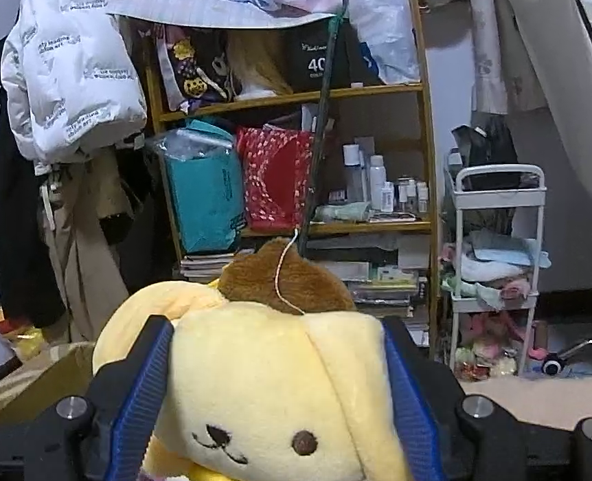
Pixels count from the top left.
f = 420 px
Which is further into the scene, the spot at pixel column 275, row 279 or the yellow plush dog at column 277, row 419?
the spot at pixel column 275, row 279
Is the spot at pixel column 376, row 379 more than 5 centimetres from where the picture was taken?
yes
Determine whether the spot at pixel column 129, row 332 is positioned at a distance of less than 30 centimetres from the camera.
yes
